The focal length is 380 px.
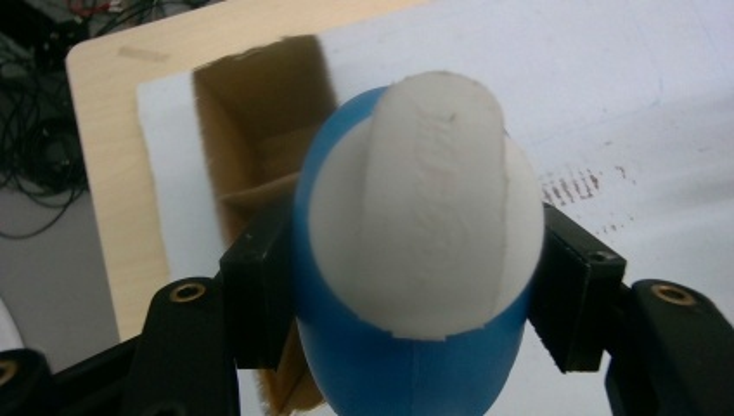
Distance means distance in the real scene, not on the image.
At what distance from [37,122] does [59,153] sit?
0.360ft

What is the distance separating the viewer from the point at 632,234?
1.343ft

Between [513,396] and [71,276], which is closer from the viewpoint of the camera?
[513,396]

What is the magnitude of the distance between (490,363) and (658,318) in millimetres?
32

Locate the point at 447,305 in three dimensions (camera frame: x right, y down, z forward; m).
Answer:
(0.013, 0.016, 0.061)

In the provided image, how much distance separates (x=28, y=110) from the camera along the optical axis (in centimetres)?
108.0

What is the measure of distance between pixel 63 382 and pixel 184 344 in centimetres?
2.3

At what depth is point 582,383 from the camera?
391 millimetres

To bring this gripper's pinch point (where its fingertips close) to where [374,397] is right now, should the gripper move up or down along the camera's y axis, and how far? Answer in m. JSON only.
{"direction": "down", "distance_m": 0.033}

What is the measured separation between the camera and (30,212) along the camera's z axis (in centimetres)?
111.3

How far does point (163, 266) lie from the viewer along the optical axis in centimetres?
43.0

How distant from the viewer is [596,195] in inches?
16.37

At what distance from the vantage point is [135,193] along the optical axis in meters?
0.445

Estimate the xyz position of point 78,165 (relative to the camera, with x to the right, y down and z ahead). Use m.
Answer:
(-0.830, -0.123, 1.071)

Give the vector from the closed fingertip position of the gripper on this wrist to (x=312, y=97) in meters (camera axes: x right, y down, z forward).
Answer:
(-0.062, -0.113, 0.247)

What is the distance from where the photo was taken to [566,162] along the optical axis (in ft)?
1.383

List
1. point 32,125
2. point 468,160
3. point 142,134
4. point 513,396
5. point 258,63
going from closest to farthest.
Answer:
point 468,160 < point 258,63 < point 513,396 < point 142,134 < point 32,125

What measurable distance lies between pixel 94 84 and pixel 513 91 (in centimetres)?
51.4

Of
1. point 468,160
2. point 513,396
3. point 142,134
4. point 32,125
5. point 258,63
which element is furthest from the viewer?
point 32,125

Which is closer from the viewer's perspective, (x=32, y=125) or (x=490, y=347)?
(x=490, y=347)

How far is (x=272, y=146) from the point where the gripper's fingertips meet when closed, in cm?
34.0

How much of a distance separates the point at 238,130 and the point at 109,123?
223mm

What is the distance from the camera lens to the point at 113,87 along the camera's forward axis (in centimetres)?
46.6

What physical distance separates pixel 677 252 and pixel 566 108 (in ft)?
0.646

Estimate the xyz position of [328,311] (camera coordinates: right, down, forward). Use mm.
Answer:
(-8, 21, 76)

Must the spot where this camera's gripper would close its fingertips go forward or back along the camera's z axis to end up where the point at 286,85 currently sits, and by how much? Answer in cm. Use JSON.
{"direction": "forward", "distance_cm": 21.4}

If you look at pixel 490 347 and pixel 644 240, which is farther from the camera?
pixel 644 240
